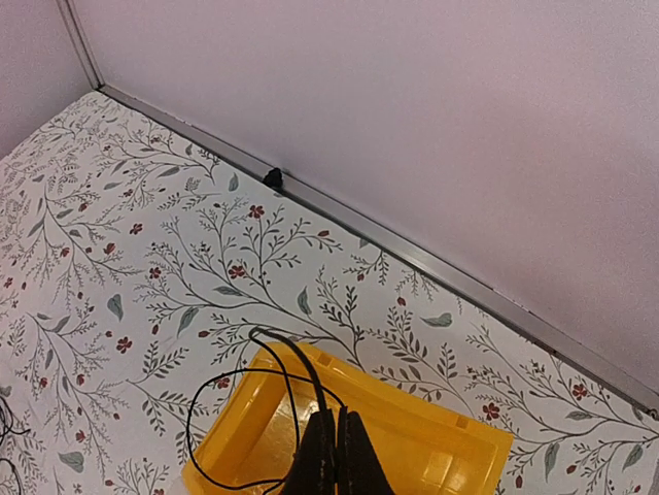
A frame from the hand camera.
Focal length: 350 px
Prompt: In this image, is the spot at pixel (300, 105) over 14 centimeters away from the camera?
[1] No
[2] Yes
Response: 2

Prompt: Which of the spot at pixel (182, 34) or the spot at pixel (58, 97) is the shorter distance from the camera?
[1] the spot at pixel (182, 34)
[2] the spot at pixel (58, 97)
Response: 1

Prompt: Does the camera see the spot at pixel (130, 26) from a shorter distance than the spot at pixel (553, 255)?
[1] Yes
[2] No
Response: 2

Prompt: Compute the depth of the spot at pixel (402, 79) in camera coordinates.
[1] 23.4 centimeters
[2] 7.9 centimeters
[3] 13.6 centimeters
Response: 1

